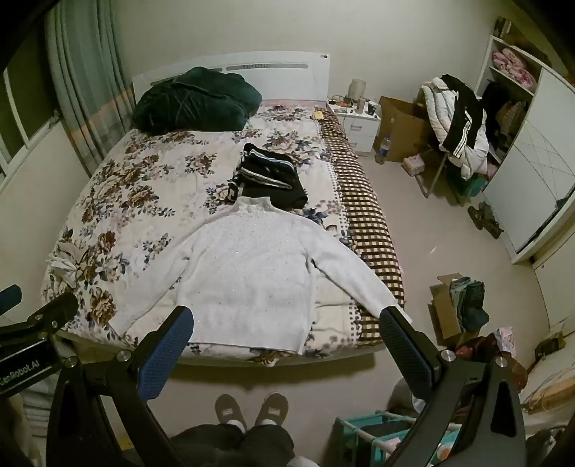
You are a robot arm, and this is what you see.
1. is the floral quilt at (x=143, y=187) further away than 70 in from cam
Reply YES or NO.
NO
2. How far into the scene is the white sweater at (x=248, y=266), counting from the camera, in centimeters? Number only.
68.4
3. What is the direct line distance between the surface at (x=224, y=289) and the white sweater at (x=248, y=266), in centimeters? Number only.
10.7
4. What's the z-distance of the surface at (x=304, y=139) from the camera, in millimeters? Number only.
1146
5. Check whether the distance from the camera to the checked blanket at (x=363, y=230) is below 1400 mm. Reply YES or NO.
YES
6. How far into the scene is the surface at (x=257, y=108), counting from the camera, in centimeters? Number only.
136.1
